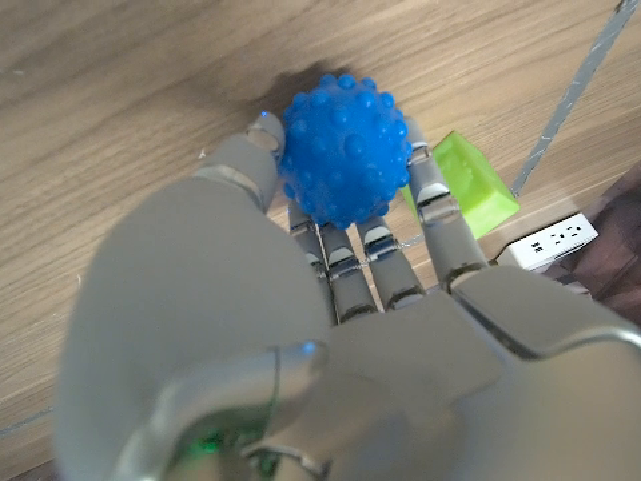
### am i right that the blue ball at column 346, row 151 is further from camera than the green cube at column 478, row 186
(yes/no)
No.

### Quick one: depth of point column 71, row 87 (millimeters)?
Maybe 112 millimeters.

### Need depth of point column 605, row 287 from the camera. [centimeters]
Around 50.3 centimeters.

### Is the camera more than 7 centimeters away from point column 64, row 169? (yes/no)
Yes.

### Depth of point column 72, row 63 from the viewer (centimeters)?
Roughly 10.7 centimeters from the viewpoint.

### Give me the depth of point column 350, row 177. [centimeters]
About 11.6 centimeters.

